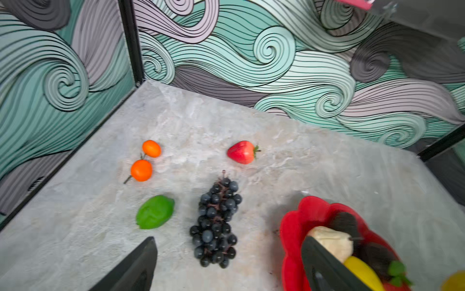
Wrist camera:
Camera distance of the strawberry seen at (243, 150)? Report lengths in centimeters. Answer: 41.4
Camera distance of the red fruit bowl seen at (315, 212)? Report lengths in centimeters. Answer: 35.8
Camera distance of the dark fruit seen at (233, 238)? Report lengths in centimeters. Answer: 30.7
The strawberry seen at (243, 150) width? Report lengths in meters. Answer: 0.061
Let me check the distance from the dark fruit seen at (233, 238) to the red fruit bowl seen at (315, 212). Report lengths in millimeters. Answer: 191
